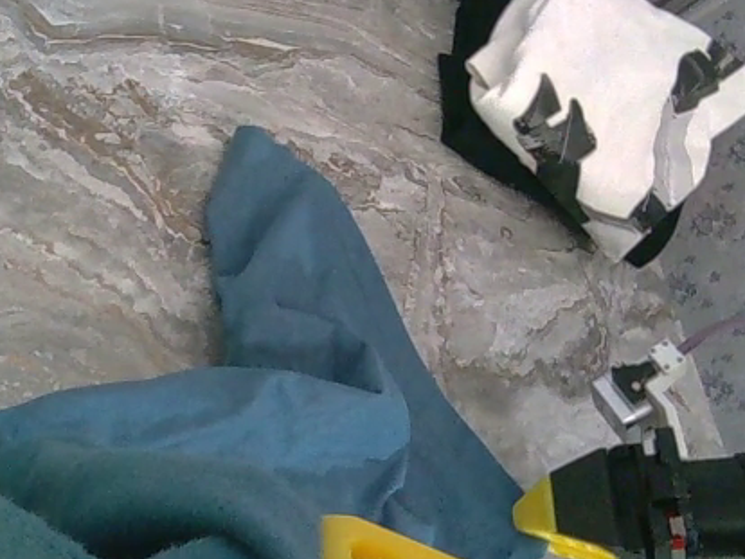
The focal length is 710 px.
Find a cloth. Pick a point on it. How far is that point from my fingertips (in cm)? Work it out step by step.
Where the fingertips would meet: at (313, 557), depth ≈ 9.3 cm
Cloth: at (609, 94), depth ≈ 59.4 cm
Forward = object depth - fingertip depth = 59.4 - 9.3 = 50.1 cm
Right of the fingertips ≈ 25.7 cm
Down from the fingertips ≈ -20.3 cm
Straight-line distance = sqrt(forward^2 + right^2 + down^2) = sqrt(50.1^2 + 25.7^2 + (-20.3)^2) = 59.9 cm
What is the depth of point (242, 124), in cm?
50.6
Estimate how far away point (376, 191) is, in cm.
55.6
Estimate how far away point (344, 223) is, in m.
0.50
